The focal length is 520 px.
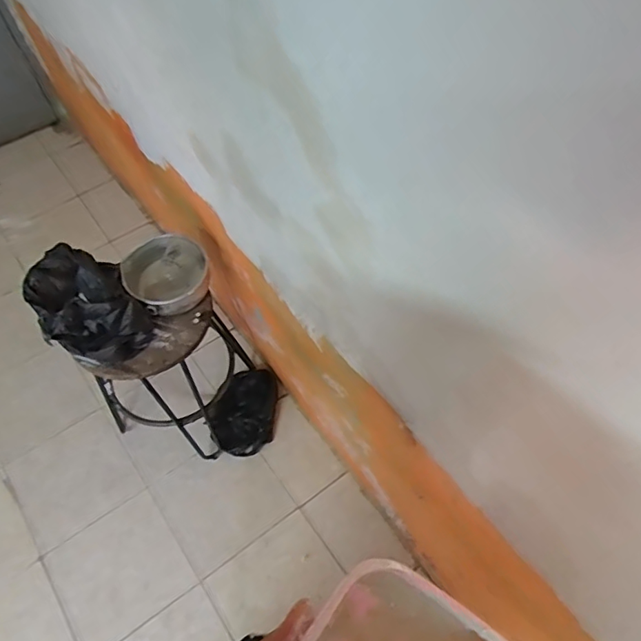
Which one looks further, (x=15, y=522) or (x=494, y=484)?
(x=15, y=522)

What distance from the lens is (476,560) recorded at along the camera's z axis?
2.956 feet

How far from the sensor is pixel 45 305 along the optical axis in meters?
1.11

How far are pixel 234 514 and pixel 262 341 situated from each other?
1.586 feet

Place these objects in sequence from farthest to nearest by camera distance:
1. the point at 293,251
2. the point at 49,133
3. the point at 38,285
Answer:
the point at 49,133
the point at 38,285
the point at 293,251

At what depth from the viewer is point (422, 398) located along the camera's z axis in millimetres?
737

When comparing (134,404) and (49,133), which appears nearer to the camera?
(134,404)

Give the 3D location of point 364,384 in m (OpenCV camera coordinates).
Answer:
(0.078, 0.113, 0.890)

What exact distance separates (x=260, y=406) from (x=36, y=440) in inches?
26.63

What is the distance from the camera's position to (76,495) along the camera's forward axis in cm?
139.9

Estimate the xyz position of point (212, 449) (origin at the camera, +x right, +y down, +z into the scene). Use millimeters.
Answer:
(-307, 370, 1456)

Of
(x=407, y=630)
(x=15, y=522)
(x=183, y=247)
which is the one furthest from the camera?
(x=15, y=522)

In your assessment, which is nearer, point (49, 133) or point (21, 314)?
point (21, 314)

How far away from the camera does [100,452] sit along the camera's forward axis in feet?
4.84

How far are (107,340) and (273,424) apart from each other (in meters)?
0.57

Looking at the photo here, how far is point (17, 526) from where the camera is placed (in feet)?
4.46

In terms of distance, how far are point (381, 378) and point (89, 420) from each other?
108.7cm

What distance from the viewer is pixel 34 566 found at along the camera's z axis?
1309 mm

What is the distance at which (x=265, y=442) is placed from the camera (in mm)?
1465

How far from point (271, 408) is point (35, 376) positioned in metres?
0.80

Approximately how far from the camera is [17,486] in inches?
56.43

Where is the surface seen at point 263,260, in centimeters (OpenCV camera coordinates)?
(-11.0, -11.6, 101.9)

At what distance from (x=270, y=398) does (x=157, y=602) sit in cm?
60.0
